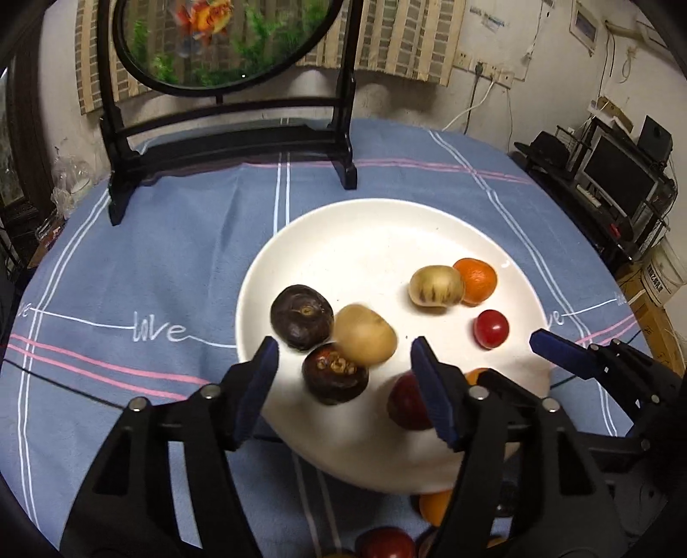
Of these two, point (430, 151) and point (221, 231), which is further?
point (430, 151)

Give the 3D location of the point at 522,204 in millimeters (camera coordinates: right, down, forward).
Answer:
(298, -114, 356)

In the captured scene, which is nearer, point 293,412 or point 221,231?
point 293,412

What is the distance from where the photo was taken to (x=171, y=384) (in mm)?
146

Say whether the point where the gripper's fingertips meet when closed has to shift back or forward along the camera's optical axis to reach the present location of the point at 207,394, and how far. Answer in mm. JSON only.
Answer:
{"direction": "back", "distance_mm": 59}

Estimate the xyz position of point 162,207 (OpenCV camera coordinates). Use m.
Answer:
(-0.231, -0.082, 0.272)

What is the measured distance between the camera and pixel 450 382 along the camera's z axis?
0.082 m

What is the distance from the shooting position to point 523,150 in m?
0.916

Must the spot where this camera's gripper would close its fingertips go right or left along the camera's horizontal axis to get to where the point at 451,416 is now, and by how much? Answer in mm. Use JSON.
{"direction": "right", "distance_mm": 33}

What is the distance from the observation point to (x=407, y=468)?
0.122 meters

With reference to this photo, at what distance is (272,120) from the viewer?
470mm

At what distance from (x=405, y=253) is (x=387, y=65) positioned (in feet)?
2.497

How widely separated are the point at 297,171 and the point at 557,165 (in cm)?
115.1

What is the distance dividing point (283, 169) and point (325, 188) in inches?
3.04

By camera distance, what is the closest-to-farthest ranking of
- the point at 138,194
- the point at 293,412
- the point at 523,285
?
the point at 293,412 → the point at 523,285 → the point at 138,194

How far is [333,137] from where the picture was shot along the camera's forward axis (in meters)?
0.347

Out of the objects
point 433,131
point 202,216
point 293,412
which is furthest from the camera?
point 433,131

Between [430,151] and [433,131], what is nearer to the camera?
[430,151]

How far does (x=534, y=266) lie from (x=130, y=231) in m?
0.504

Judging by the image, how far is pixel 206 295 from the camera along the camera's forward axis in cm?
20.5

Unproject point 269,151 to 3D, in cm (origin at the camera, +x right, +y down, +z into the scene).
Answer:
(-10.6, -17.2, 33.9)

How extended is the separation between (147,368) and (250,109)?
1.050 feet

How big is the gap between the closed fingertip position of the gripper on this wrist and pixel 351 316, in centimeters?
2.9

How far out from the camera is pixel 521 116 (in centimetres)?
90.5

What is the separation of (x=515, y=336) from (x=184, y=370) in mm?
271

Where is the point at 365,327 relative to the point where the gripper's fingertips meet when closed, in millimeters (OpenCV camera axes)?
(13, -3, 21)

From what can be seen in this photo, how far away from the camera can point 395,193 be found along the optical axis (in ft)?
1.090
